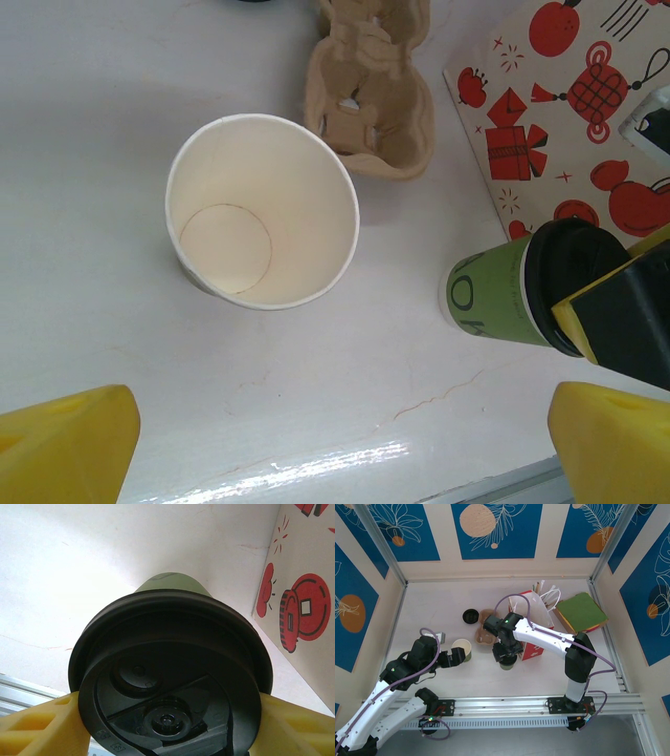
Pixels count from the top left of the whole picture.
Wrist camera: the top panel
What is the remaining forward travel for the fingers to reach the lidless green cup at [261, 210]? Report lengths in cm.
About 18.9 cm along the axis.
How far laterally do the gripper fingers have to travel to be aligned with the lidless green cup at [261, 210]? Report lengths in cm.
Just about 5.2 cm left.
